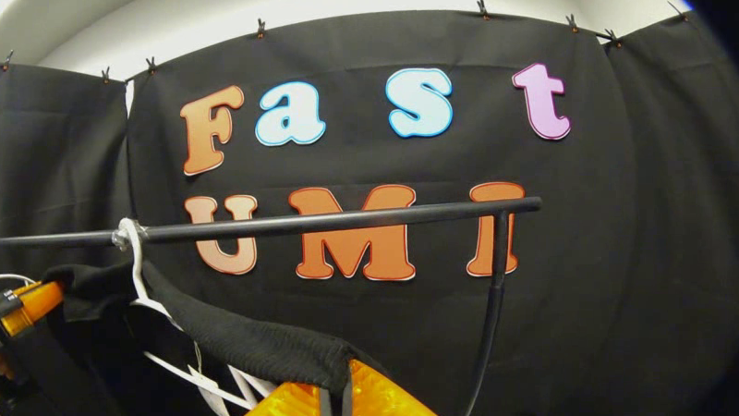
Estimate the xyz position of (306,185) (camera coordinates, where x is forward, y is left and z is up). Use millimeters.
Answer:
(895, 194, 79)

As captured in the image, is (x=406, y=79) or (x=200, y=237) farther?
(x=406, y=79)

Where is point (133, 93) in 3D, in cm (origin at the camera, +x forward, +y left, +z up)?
(97.5, 112.0, 65.6)

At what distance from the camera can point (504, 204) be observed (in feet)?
1.09

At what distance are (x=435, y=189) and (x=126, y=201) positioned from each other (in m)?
1.25

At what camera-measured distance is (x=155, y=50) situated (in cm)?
96.1

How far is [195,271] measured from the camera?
38.98 inches

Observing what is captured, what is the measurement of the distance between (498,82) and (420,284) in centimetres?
77.6

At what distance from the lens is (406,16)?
2.698 feet

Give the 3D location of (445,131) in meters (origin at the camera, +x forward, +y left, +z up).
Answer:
(0.841, -0.234, 0.257)

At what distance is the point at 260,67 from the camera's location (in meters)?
0.90

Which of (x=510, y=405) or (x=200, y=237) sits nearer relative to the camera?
(x=200, y=237)

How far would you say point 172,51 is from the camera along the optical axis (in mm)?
949

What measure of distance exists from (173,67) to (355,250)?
1182 millimetres

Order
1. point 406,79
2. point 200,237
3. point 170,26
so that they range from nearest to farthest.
point 200,237 < point 406,79 < point 170,26

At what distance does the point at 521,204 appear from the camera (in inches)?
13.39

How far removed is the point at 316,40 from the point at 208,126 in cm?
53.3

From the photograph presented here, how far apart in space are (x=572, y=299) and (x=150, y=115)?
189.5 centimetres

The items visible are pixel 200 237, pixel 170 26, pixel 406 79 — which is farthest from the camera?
pixel 170 26

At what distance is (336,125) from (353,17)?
19.40 inches

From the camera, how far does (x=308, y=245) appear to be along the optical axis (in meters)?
0.92

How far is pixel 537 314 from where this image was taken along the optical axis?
852mm
